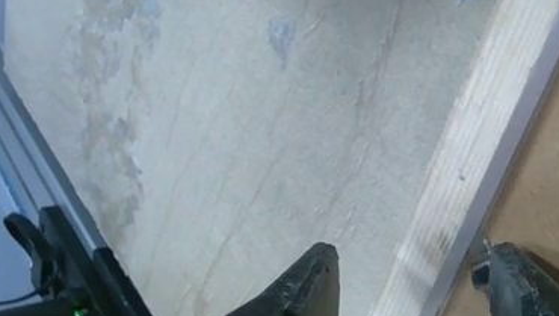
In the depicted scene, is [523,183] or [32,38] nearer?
[523,183]

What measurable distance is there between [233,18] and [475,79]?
0.457 feet

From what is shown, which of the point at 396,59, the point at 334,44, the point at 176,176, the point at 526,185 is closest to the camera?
the point at 526,185

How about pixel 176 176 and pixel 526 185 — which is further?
pixel 176 176

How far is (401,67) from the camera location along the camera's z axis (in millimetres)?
185

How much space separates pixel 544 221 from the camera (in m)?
0.14

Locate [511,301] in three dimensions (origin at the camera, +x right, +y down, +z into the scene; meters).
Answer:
(0.040, 0.025, 0.108)

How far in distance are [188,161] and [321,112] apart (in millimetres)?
103

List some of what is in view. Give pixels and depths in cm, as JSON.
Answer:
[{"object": "rail", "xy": [525, 73], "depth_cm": 13.0}, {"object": "bench", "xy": [253, 120], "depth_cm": 25.5}]

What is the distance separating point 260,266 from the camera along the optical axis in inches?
10.28

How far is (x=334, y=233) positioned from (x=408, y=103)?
56 millimetres

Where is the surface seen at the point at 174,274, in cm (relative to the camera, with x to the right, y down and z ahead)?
(-4.9, 5.6, 33.1)

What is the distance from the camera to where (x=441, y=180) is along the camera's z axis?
0.494 ft

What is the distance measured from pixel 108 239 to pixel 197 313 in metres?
0.11

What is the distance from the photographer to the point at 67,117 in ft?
1.44

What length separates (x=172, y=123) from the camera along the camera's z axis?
0.31 meters

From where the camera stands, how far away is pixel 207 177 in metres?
0.29

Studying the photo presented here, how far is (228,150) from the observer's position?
273 millimetres
